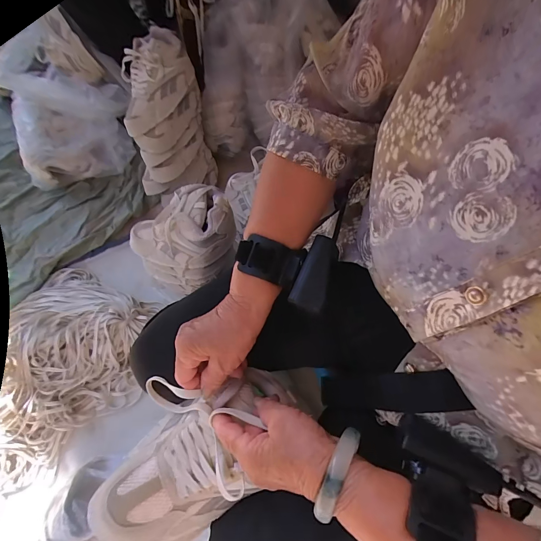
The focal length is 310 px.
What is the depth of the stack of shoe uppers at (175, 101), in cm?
77.0
